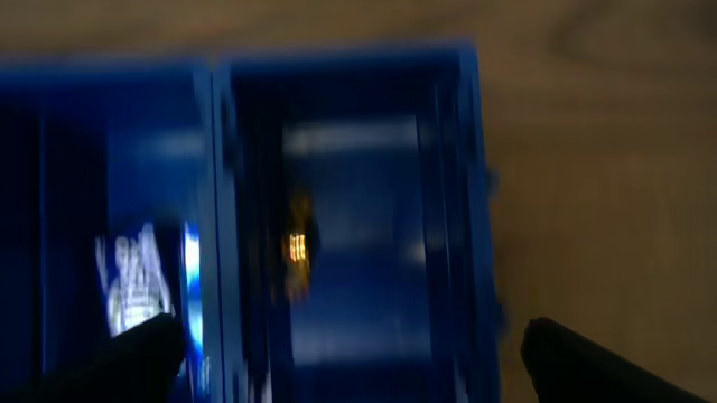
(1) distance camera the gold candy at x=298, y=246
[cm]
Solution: Depth: 19.8 centimetres.
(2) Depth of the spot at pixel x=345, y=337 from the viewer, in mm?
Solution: 209 millimetres or so.
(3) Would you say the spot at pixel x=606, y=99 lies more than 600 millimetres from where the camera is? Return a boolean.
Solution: false
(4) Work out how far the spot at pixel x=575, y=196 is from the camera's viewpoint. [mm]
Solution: About 223 millimetres.
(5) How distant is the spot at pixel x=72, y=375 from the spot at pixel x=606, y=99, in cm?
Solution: It's about 28.1 centimetres.
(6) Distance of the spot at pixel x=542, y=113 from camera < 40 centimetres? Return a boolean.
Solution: true
